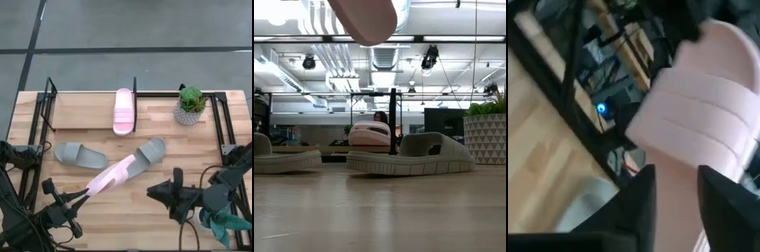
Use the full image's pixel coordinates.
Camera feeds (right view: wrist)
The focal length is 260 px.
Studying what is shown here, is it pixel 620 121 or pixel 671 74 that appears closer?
pixel 671 74

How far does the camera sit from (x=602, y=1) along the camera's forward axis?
1524 millimetres

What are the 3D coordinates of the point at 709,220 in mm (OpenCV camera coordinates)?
(26, 33, 89)

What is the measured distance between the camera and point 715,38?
0.751 ft

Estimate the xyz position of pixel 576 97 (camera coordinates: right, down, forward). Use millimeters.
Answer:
(-153, -78, 736)

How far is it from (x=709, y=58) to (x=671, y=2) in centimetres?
7.5

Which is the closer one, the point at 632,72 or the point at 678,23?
the point at 678,23

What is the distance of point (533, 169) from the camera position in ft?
1.577

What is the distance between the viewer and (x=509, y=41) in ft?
1.886

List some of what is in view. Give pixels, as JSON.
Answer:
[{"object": "pink slide", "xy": [704, 107]}]

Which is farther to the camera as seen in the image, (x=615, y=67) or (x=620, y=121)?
(x=615, y=67)

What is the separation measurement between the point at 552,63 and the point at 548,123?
19.7 centimetres

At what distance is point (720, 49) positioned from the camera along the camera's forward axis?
0.225m

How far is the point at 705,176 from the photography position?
9.4 cm

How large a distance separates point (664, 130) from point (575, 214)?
353 mm

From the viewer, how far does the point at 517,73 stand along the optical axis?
568 millimetres

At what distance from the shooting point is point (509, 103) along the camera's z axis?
508 millimetres

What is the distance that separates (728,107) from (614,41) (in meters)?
1.394
